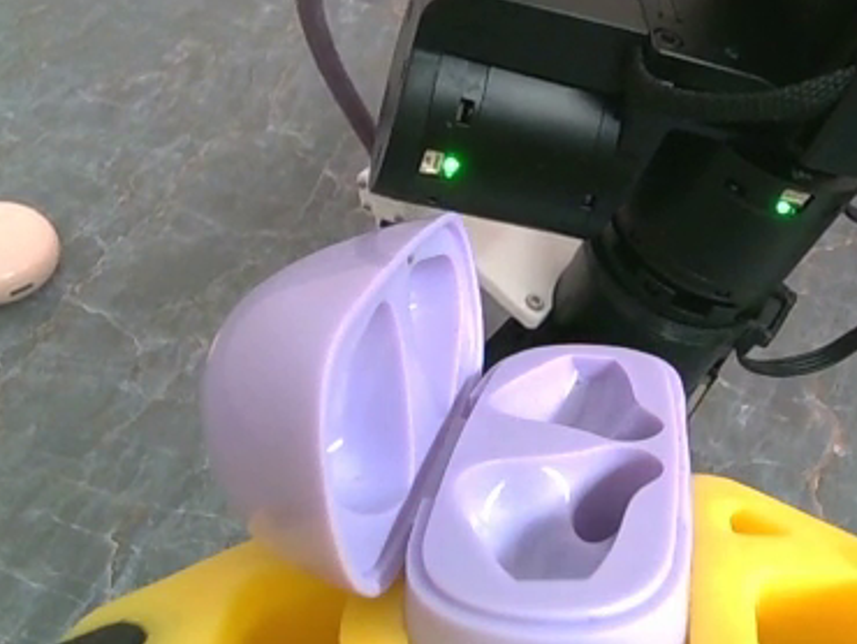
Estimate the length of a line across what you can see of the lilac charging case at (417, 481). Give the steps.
True size ≈ 3.7 cm
Endpoints: (223, 487), (688, 475)
Size in the image = sqrt((688 - 223)^2 + (487 - 475)^2) = 465 px
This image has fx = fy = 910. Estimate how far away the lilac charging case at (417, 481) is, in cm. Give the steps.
Depth = focal length * true size / size in the image = 910 * 3.7 / 465 = 7.2 cm
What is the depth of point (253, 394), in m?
0.064
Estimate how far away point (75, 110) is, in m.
0.466
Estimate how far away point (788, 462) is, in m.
0.411
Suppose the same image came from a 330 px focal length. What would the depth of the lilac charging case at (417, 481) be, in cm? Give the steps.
Depth = focal length * true size / size in the image = 330 * 3.7 / 465 = 2.6 cm
